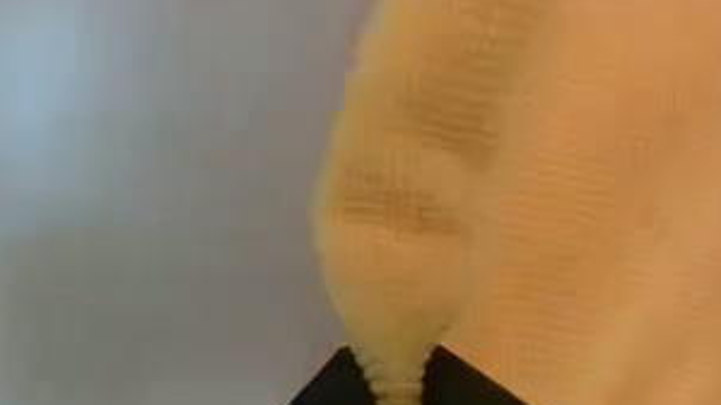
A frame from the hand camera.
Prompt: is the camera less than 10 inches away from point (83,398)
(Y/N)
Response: Y

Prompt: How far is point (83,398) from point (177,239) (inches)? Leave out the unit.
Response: 1.4

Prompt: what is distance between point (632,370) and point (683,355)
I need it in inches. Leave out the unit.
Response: 0.4

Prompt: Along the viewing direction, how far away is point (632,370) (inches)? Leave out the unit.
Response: 5.6

